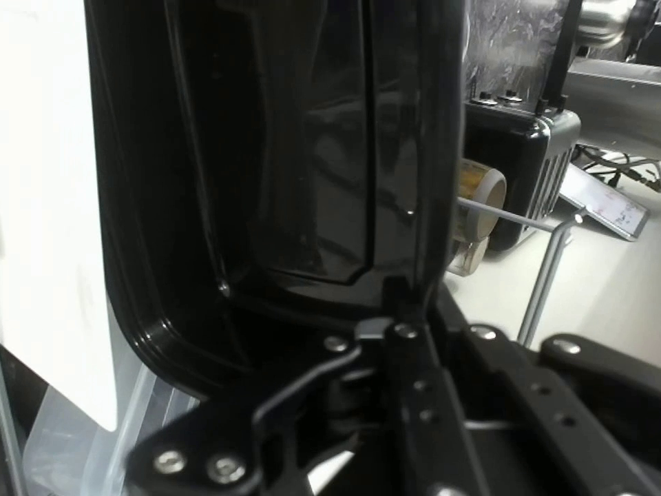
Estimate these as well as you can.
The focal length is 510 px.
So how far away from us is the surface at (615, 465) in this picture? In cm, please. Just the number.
7.5
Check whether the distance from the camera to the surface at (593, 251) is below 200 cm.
yes
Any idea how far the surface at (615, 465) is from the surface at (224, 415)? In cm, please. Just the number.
6.5
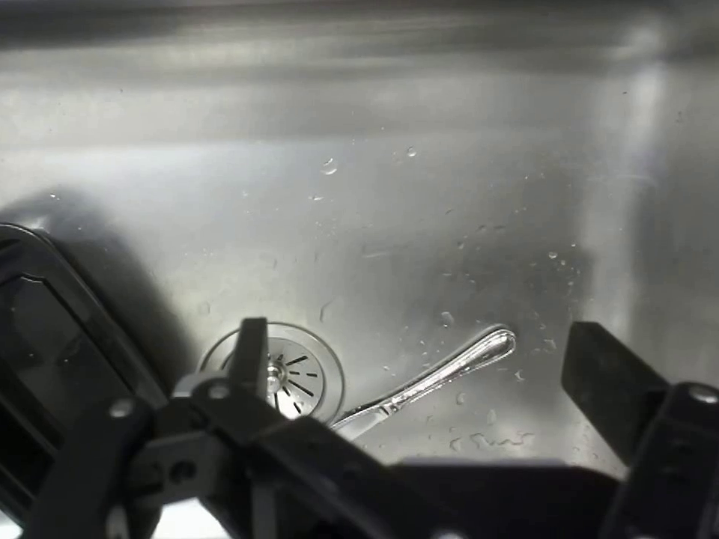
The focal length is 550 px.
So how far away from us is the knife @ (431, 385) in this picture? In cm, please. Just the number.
44.3
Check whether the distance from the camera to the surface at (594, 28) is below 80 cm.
yes
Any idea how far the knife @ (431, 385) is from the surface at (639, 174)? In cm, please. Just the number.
21.1
